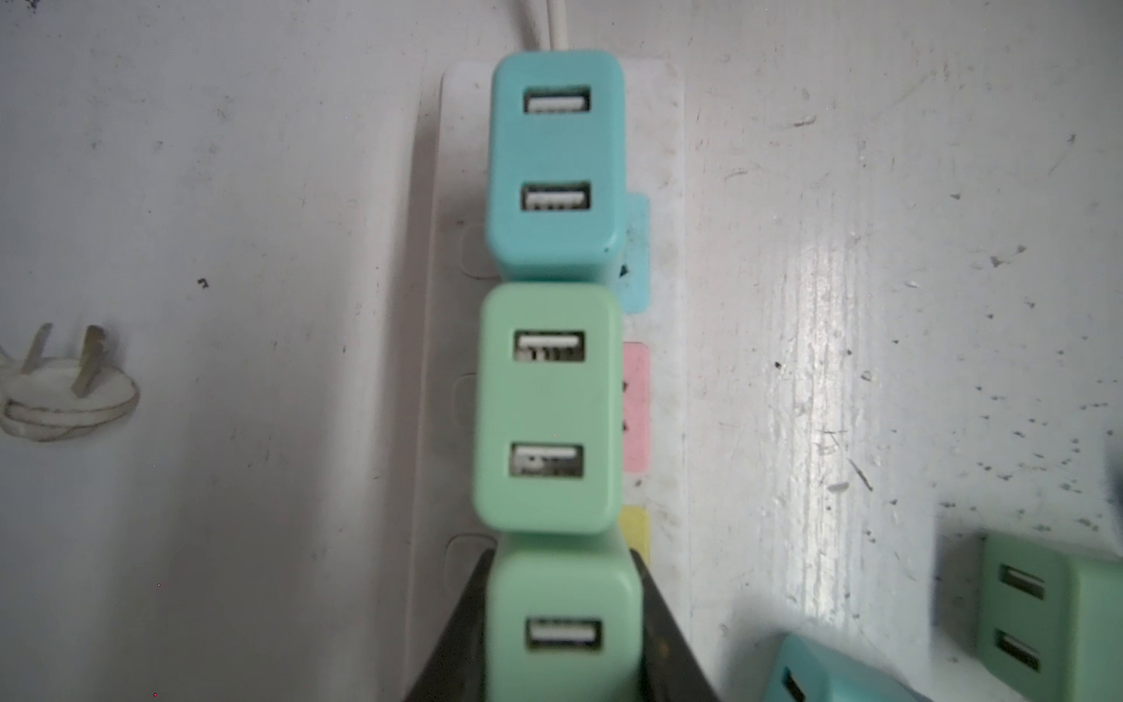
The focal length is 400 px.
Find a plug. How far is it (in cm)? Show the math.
Location: (547, 478)
Endpoints: (477, 405), (622, 410)
Span in the image = sqrt((622 - 477)**2 + (410 - 405)**2) = 145 px
True span ~ 2.5 cm
Depth = focal length * true span / span in the image = 400 * 2.5 / 145 = 6.9 cm
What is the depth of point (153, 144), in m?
0.163
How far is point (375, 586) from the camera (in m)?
0.138
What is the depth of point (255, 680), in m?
0.137
